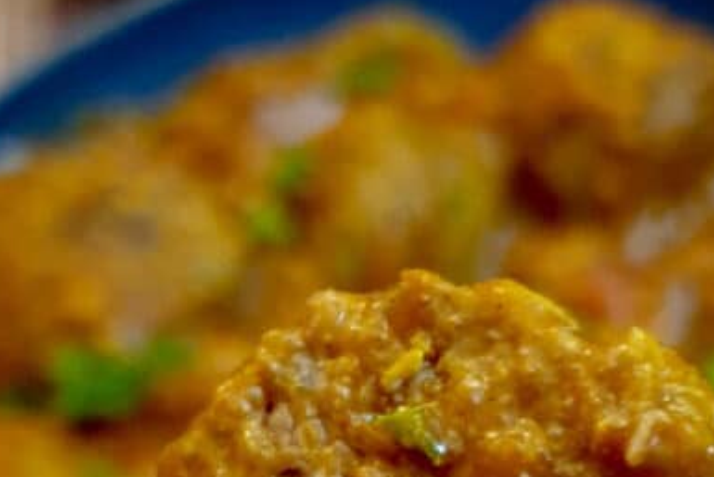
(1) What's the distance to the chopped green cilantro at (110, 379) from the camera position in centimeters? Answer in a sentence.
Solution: The scene depth at the chopped green cilantro at (110, 379) is 38.5 centimetres.
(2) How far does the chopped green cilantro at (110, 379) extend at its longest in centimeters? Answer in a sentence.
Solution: From one end to the other, the chopped green cilantro at (110, 379) is roughly 2.5 centimetres.
